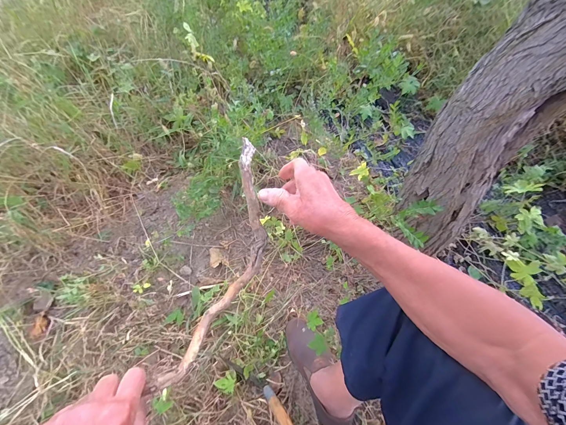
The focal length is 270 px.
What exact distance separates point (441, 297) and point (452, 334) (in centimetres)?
4.3

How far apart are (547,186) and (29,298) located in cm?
209.8

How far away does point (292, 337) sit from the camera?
76.7 centimetres

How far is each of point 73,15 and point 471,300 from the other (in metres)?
1.890

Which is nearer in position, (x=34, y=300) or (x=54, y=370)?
(x=54, y=370)

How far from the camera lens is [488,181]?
0.668m

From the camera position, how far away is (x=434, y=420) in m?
0.352

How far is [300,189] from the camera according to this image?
0.379 m

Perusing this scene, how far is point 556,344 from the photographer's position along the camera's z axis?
0.881ft

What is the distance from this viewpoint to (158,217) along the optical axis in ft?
3.240

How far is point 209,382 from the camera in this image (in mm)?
718

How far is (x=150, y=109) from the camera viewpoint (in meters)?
1.086

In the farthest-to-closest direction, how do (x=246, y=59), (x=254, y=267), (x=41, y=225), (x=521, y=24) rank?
(x=246, y=59) > (x=41, y=225) > (x=521, y=24) > (x=254, y=267)

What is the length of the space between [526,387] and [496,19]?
185.0 cm

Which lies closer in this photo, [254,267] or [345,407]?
[254,267]

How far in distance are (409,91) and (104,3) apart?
1.670m

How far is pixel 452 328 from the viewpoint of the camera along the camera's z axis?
0.308 meters

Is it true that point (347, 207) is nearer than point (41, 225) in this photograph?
Yes

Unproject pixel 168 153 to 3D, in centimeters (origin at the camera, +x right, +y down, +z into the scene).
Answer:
(-46.4, -24.1, 110.0)

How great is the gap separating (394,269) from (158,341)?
711 millimetres

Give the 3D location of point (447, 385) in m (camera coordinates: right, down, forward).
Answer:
(0.211, 0.223, 0.349)

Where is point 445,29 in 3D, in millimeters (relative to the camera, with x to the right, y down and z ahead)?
(882, -993, 1474)

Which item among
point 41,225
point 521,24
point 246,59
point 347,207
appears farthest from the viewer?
point 246,59
